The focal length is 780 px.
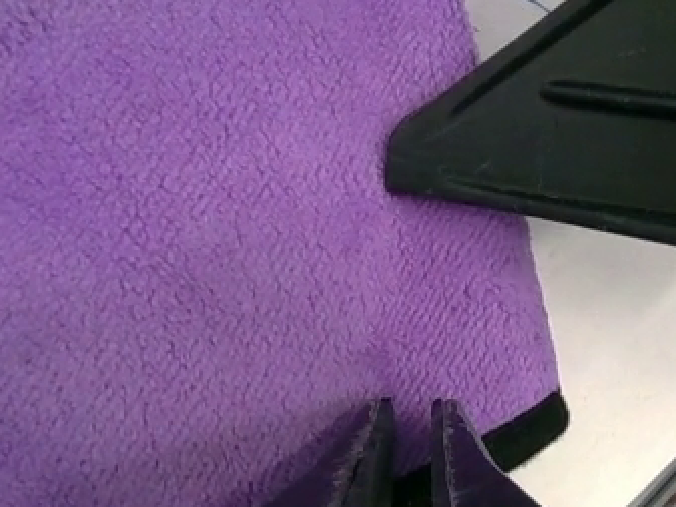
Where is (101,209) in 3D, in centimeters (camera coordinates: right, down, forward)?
(-3.8, -0.7, 13.3)

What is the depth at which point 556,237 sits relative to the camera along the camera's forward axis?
0.656 feet

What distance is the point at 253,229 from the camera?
0.14 m

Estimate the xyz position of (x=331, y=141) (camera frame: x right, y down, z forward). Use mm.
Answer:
(-1, -21, 152)

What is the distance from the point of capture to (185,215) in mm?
139

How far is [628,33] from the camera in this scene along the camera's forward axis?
0.433 ft

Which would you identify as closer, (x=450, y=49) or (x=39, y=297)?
(x=39, y=297)

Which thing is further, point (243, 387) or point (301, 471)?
point (243, 387)

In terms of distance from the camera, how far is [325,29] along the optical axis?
155mm

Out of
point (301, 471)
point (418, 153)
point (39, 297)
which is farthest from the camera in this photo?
point (418, 153)

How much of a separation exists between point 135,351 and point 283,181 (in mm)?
40

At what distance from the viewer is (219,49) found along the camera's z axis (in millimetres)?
145

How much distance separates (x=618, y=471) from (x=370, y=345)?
9.4 cm

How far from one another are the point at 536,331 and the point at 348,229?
50 mm

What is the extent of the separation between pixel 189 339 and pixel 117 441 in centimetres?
2.0

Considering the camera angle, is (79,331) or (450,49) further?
(450,49)

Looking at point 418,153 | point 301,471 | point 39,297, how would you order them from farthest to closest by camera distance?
point 418,153 > point 39,297 > point 301,471

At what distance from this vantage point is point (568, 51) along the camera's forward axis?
0.447 ft

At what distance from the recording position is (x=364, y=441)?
13.1cm

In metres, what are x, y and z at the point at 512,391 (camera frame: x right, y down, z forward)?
(0.038, 0.030, 0.164)

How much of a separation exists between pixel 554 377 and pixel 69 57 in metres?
0.12

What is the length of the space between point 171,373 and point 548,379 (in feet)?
0.27

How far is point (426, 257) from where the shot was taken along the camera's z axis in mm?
159
